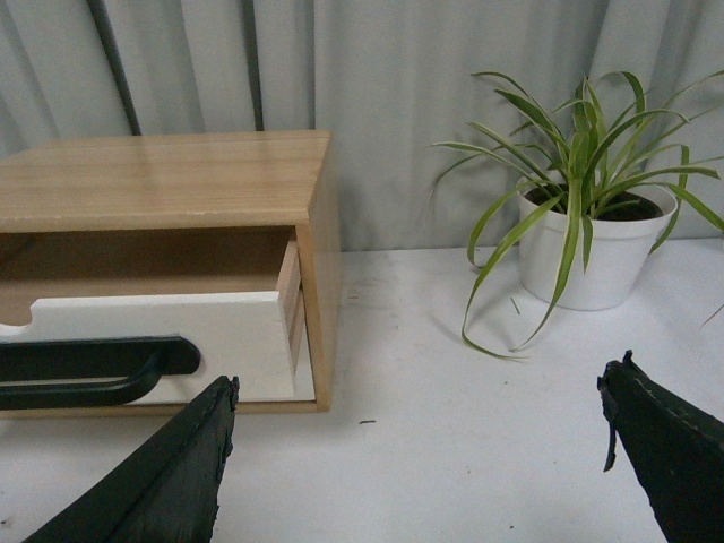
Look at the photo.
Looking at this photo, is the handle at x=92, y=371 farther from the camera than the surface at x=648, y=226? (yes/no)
No
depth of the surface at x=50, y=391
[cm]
About 24.2 centimetres
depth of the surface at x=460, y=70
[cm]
About 57.4 centimetres
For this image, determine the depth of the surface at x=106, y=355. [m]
About 0.267 metres
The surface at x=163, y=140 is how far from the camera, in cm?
About 54.4 centimetres
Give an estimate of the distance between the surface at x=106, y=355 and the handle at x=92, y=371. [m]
About 0.018 metres
